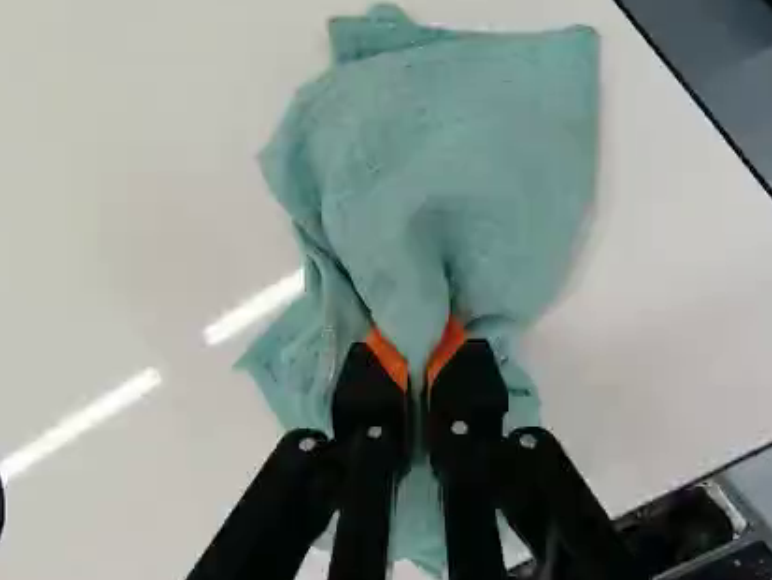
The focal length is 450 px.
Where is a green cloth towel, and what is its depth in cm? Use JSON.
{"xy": [430, 165], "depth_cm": 17.5}
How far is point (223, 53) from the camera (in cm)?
25.1
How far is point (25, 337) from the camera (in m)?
0.29
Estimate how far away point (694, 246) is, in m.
0.19
